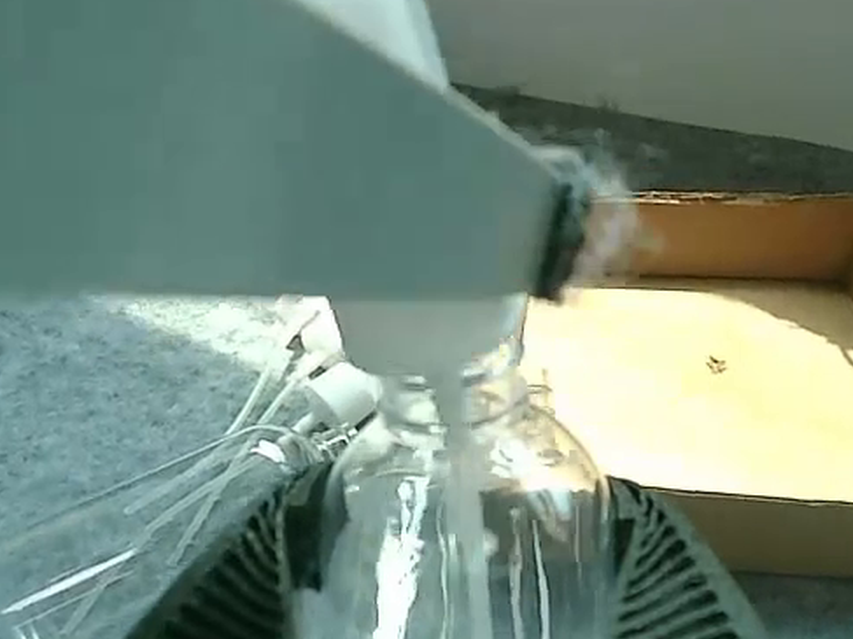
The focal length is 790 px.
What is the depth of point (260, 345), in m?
0.33
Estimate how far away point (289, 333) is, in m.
0.34
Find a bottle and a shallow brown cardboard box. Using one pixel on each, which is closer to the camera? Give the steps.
Bottle: pixel (550, 599), depth ≈ 11.0 cm
Shallow brown cardboard box: pixel (780, 373), depth ≈ 30.8 cm
Comparison: 11.0 < 30.8
Closer to the camera: bottle
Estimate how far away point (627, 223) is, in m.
0.34
